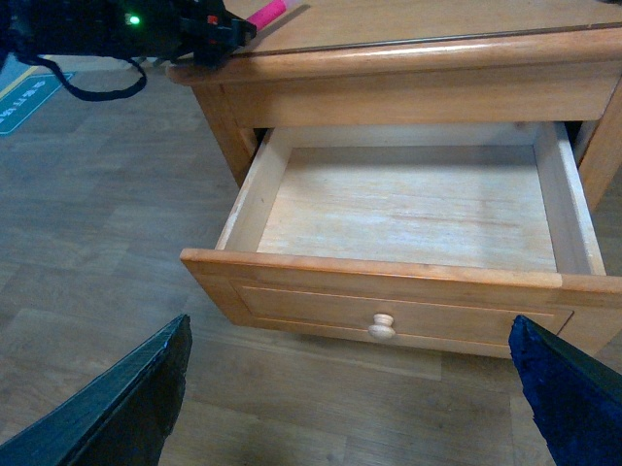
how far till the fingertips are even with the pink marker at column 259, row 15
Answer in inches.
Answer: About 15.5 in, forward only.
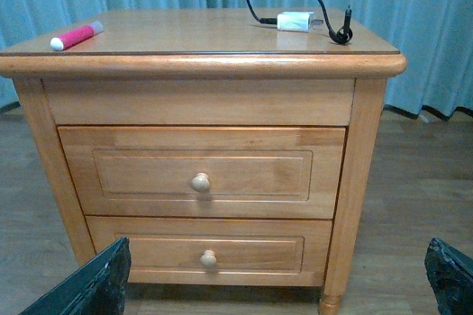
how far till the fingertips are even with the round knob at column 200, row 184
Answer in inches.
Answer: About 13.1 in, forward only.
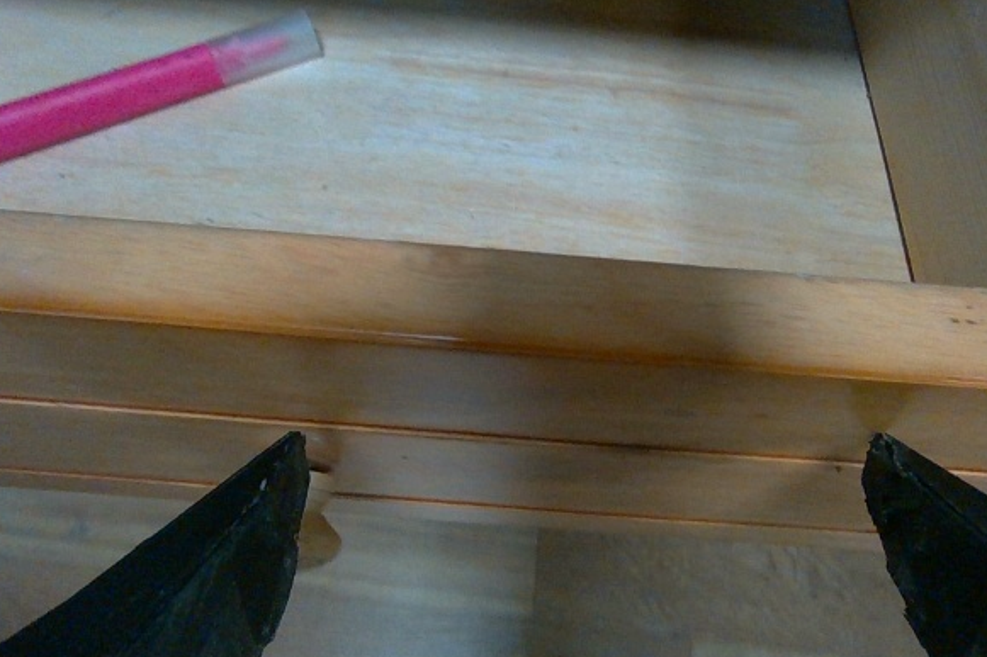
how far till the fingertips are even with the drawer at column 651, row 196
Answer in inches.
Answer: About 5.0 in, forward only.
